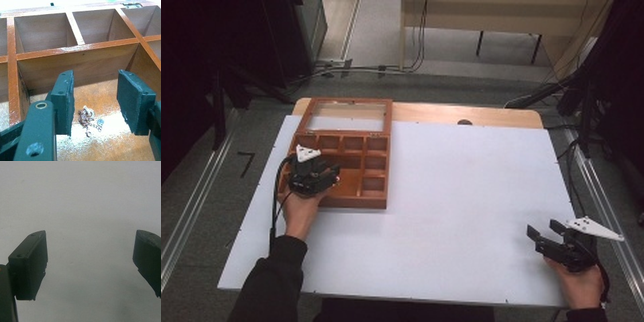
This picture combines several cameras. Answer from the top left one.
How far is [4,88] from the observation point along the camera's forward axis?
0.478ft

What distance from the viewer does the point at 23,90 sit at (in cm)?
12.5

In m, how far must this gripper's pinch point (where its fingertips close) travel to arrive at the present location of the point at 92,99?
0.051

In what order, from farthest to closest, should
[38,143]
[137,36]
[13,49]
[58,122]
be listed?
[137,36], [13,49], [58,122], [38,143]

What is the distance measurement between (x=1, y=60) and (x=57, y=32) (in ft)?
0.280

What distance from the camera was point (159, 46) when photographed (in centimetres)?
16.2

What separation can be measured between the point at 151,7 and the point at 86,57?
12.6 centimetres

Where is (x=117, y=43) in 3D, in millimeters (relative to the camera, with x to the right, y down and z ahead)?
(37, -37, 144)

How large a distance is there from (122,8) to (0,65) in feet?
0.512

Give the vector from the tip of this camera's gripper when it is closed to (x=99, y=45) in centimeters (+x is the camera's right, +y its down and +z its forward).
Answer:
(0.7, -4.0, 2.7)

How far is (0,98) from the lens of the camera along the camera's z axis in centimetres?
15.2

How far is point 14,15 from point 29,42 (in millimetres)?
36

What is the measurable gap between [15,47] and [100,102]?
0.331 feet

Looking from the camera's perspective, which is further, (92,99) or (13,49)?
(92,99)

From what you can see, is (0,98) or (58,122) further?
(0,98)

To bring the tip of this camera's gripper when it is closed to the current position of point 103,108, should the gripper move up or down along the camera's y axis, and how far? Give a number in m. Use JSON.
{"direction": "down", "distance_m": 0.024}

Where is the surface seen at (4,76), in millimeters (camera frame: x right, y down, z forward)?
(-70, -3, 132)

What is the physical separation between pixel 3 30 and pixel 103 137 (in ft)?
0.514

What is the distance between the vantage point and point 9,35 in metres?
0.138

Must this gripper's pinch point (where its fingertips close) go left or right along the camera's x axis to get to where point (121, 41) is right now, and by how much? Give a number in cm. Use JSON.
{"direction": "right", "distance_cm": 3.0}

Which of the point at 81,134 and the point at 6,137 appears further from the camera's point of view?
the point at 81,134

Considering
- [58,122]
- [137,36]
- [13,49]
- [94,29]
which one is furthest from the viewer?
[94,29]

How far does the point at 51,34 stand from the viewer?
18.3 centimetres

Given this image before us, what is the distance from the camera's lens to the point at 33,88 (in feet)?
0.523

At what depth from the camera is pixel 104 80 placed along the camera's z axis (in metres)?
0.176

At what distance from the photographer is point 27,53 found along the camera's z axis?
126 mm

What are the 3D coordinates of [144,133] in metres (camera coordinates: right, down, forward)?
(0.034, 0.028, 0.078)
